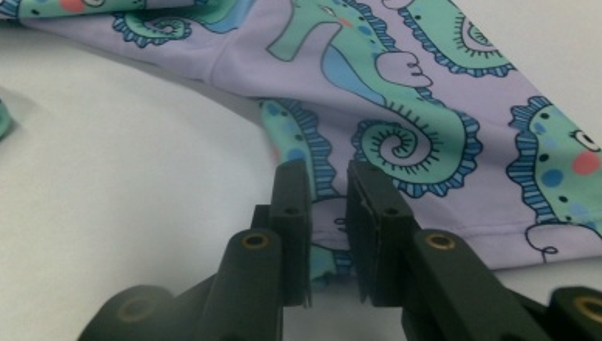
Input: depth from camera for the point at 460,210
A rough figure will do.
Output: about 103 millimetres
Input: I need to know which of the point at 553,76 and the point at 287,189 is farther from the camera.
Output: the point at 553,76
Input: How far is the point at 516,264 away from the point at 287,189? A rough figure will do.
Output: about 70 millimetres
